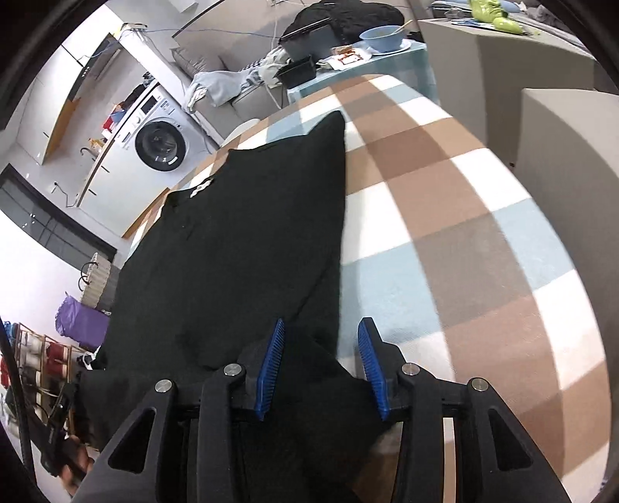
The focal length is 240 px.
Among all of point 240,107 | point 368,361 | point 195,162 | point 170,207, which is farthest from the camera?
point 195,162

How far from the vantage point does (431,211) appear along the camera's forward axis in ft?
0.492

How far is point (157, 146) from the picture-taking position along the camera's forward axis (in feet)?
4.518

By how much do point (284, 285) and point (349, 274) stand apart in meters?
0.048

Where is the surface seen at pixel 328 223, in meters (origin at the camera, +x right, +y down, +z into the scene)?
(0.006, -0.034, 0.182)

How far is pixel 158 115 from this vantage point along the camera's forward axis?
1168 mm

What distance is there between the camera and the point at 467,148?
0.157 m

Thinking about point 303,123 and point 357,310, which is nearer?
point 357,310

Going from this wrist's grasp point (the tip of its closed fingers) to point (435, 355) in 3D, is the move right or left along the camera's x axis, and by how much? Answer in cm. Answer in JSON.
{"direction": "right", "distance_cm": 6.1}

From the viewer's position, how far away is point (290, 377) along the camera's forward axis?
12.6 cm

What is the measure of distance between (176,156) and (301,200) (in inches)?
72.70

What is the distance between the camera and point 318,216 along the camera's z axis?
0.186 m

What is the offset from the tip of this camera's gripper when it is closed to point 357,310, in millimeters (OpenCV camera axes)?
(22, -10, 15)

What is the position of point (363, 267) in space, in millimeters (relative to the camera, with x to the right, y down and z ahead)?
(29, 0, 155)

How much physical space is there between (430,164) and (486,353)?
0.487 ft

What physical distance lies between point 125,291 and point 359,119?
0.448 m

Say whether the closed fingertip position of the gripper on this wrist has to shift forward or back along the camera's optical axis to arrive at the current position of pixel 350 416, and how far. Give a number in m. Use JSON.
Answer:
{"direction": "back", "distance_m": 0.021}

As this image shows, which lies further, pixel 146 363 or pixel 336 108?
pixel 336 108

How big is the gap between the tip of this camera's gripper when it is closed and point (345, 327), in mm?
20

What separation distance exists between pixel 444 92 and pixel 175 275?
835 mm

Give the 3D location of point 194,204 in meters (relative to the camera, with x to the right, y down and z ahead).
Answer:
(-0.183, -0.093, 0.303)

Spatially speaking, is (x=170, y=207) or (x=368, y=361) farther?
(x=170, y=207)

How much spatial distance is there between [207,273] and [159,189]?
7.170 feet

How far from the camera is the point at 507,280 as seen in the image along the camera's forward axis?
107 millimetres

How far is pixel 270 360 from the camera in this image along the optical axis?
9.0cm

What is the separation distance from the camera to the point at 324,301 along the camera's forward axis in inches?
6.09

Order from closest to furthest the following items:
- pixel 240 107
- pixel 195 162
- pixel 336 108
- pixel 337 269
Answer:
pixel 337 269
pixel 336 108
pixel 240 107
pixel 195 162
